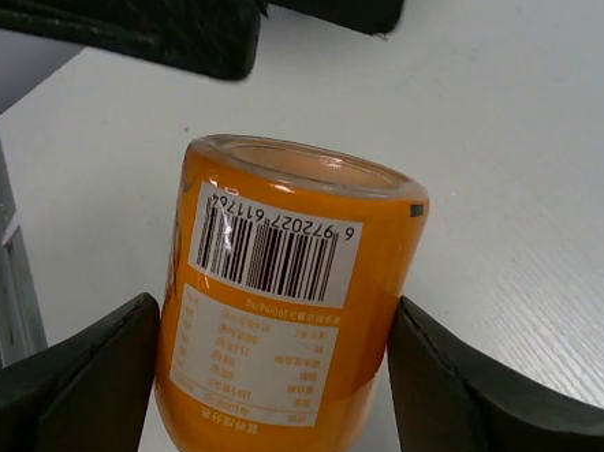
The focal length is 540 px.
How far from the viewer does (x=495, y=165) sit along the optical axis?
386 millimetres

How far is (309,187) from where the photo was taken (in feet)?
0.368

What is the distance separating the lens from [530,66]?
41.4cm

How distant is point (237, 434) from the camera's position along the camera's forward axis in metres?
0.126

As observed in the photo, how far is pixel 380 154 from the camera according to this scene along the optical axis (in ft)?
1.409

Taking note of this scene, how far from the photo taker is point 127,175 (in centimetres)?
53.6

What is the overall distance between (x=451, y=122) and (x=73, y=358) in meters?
0.374

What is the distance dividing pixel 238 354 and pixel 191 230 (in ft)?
0.099

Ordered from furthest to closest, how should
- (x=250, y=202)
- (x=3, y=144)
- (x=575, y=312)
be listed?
(x=3, y=144), (x=575, y=312), (x=250, y=202)

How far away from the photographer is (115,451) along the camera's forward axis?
0.356 feet

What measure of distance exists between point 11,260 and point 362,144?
1.251 ft

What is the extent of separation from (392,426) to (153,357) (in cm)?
23.1

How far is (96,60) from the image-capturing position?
660 millimetres

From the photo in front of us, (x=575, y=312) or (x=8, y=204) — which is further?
(x=8, y=204)

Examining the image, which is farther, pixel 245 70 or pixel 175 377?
pixel 175 377

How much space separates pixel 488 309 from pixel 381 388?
85 millimetres

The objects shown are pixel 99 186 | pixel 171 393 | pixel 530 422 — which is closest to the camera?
pixel 530 422

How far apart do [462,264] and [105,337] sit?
11.53 inches

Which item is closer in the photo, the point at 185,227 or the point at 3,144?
the point at 185,227

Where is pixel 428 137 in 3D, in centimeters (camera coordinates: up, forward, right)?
(6.9, 41.9, 9.8)

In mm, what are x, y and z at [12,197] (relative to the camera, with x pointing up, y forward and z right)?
(32, 598, -326)

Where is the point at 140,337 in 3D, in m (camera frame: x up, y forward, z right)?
(-0.027, 0.126, -0.039)

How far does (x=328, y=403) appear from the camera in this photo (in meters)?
0.126
